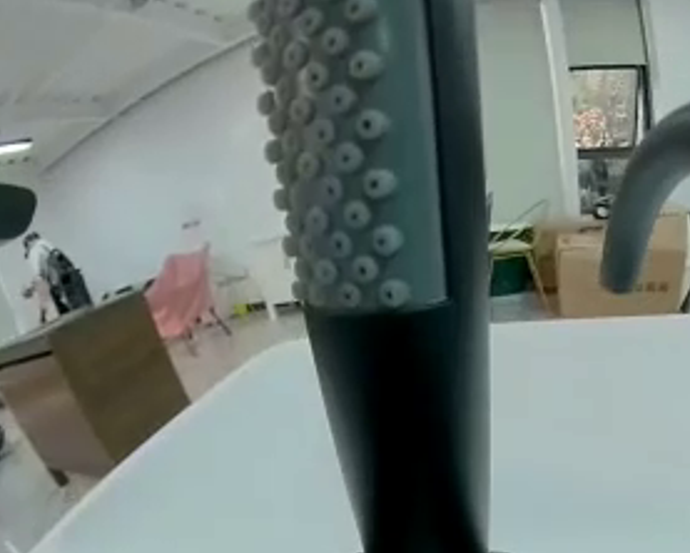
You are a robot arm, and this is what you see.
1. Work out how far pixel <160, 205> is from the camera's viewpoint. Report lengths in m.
approximately 4.462 m
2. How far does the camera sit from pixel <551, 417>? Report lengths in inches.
approximately 25.2 in
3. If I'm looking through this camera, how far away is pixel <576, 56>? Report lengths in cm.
approximately 277.4 cm
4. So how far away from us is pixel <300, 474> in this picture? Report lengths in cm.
approximately 75.8 cm
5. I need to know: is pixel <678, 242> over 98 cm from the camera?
yes
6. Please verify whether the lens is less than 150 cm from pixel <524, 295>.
no
